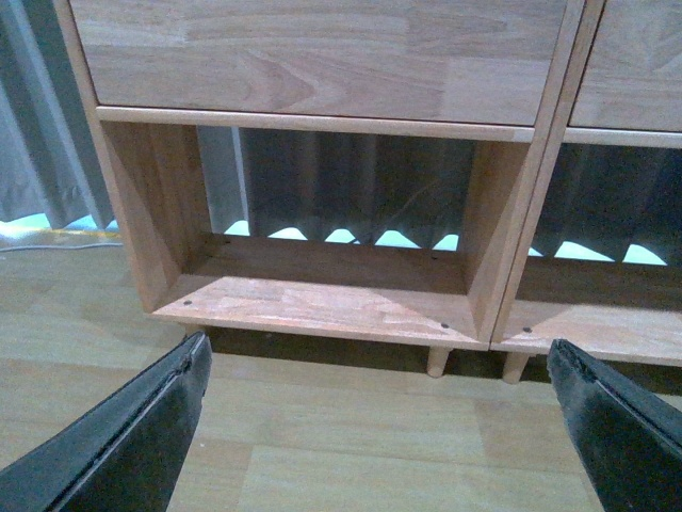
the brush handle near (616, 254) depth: Brush handle not found.
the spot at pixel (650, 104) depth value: 0.45 m.
